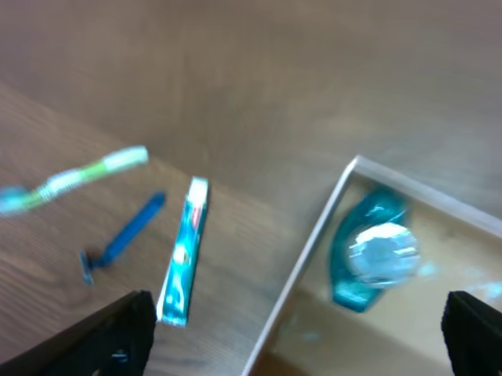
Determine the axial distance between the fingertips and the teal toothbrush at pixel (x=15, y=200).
Roughly 27.0 cm
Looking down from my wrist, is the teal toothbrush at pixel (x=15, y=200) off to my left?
Yes
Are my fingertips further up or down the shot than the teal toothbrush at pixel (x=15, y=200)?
Down
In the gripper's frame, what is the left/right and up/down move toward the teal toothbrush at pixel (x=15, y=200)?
Left by 32.2 cm, down by 10.3 cm
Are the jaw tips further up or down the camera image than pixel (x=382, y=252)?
Down
